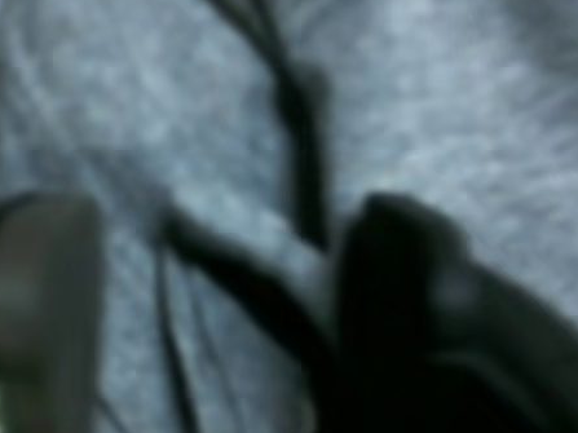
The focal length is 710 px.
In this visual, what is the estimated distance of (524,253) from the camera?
4.70 inches

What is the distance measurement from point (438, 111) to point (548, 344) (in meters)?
0.052

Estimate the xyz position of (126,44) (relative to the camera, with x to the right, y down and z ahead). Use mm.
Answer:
(-27, -28, 117)

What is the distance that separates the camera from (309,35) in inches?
4.60

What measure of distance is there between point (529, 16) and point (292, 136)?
1.65 inches

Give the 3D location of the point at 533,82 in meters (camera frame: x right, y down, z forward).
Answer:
(0.039, -0.021, 0.122)

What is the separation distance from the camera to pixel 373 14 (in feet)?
0.383

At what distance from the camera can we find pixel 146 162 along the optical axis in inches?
4.52

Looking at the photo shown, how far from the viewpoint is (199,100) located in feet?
0.389

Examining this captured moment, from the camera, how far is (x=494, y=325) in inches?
3.14

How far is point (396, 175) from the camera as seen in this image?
116 millimetres

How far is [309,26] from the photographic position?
117 millimetres

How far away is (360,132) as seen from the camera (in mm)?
115

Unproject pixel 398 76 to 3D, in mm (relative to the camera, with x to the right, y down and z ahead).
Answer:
(17, -22, 117)
